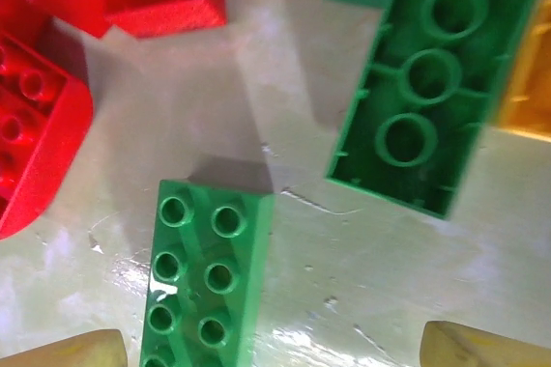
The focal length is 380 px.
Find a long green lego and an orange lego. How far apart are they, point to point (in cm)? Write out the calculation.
Long green lego: at (212, 232), depth ≈ 10.9 cm
Orange lego: at (536, 106), depth ≈ 8.5 cm
Offset in the image plane ≈ 8.4 cm
Depth offset = 10.9 - 8.5 = 2.4 cm
Straight-line distance = sqrt(offset in the image plane^2 + depth offset^2) = sqrt(8.4^2 + 2.4^2) = 8.7 cm
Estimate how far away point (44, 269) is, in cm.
14.5
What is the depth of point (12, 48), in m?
0.119
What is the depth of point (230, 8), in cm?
12.2
